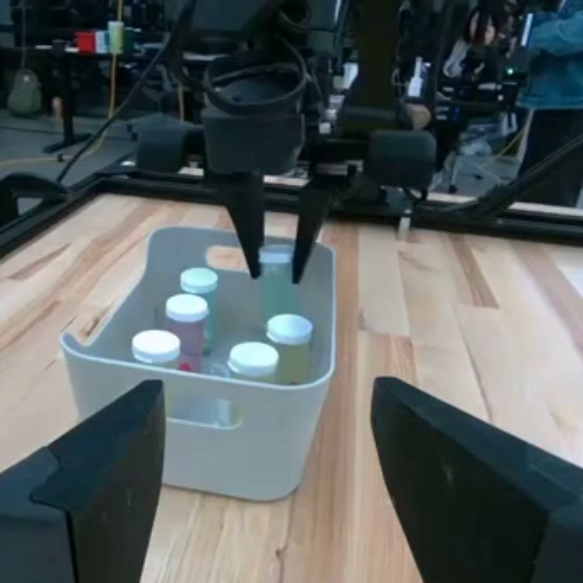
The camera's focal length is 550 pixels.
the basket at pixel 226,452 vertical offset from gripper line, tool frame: down 111 mm
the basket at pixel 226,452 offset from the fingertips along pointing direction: 145 mm
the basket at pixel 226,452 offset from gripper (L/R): left 10 mm
